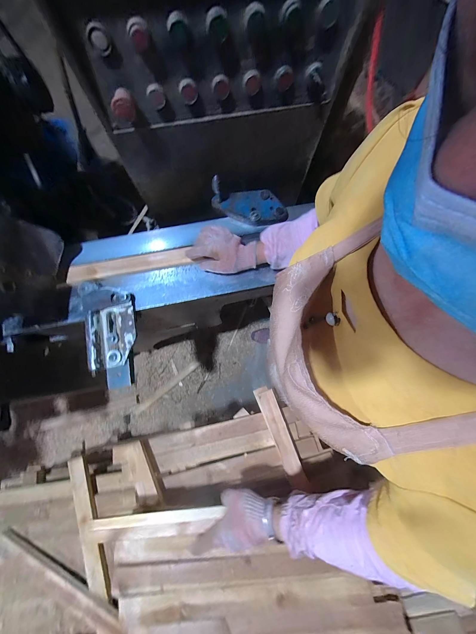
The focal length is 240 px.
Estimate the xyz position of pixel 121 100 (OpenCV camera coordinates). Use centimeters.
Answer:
(-19.1, -35.6, 38.8)

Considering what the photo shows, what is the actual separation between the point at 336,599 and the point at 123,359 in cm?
64.2

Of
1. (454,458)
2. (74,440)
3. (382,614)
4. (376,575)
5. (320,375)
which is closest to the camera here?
(454,458)

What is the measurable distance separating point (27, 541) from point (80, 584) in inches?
6.97

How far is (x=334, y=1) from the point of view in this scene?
0.34 metres

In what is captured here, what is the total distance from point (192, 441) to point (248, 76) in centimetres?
79.0

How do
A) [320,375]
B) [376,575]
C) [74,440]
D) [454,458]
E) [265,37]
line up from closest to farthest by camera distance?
[454,458] → [320,375] → [376,575] → [265,37] → [74,440]

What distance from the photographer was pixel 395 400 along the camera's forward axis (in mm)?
197

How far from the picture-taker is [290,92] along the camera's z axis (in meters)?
0.44

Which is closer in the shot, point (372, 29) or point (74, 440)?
point (372, 29)

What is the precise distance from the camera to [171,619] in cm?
44.5

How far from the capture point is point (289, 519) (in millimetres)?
381

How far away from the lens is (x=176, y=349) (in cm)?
133.2

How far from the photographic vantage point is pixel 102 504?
2.105 feet

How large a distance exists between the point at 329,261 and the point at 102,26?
1.443ft

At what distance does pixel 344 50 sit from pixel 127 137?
0.40 meters

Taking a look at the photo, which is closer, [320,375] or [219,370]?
[320,375]

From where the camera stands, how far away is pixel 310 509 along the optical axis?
1.248 feet

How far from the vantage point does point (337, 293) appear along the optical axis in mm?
248

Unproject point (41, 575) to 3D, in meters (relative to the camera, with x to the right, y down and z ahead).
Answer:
(-0.497, 0.654, 0.598)

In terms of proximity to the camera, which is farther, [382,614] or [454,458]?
[382,614]

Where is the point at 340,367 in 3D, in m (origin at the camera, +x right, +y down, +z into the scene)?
(0.105, 0.051, 0.241)

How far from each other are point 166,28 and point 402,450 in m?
0.58
